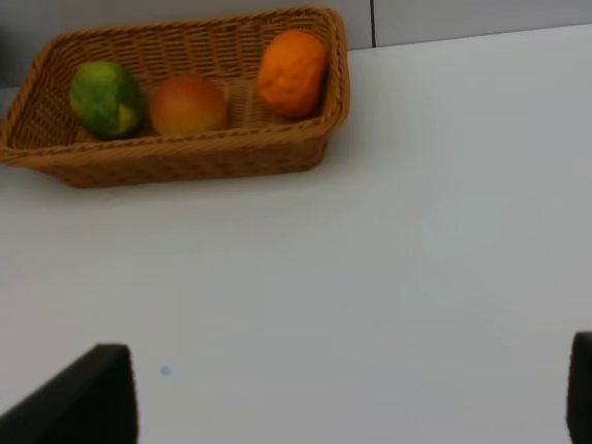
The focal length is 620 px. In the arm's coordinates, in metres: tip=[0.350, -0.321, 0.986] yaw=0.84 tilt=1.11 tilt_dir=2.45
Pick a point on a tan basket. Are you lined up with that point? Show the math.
Tan basket: at (177, 157)
Going straight down, the gripper lands: below the image
Error right in the image ≈ -0.145 m
Error up in the image ≈ 0.315 m
Image right, in the arm's axes = (cos(yaw), sin(yaw)) = (cos(0.84), sin(0.84)) = (0.667, 0.745)
Image up, in the arm's axes = (-sin(yaw), cos(yaw)) = (-0.745, 0.667)
Move = error right × image right + error up × image up = -0.145 × (0.667, 0.745) + 0.315 × (-0.745, 0.667) = (-0.331, 0.102) m
New position = tip + move = (0.350, -0.321) + (-0.331, 0.102) = (0.019, -0.219) m
Distance to move = √((-0.331)² + 0.102²) = 0.346 m
Lined up (within 0.02 m)? 0.346 ≥ 0.02, so no
